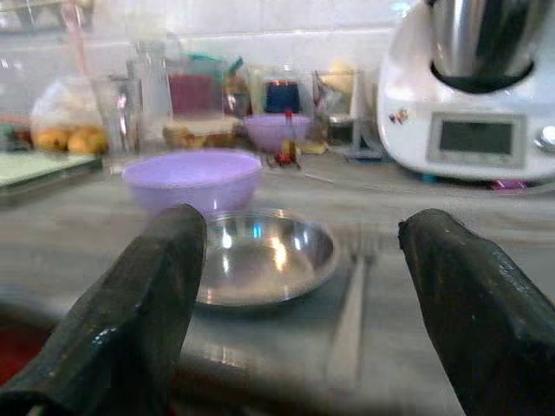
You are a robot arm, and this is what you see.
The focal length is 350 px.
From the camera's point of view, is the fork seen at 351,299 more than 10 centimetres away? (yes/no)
yes

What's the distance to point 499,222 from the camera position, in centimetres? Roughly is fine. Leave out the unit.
37

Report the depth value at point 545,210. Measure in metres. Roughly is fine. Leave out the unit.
0.40

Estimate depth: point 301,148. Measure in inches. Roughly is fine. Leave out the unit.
28

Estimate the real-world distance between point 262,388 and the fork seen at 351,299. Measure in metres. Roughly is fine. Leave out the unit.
0.08

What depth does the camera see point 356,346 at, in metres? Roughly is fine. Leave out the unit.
0.20

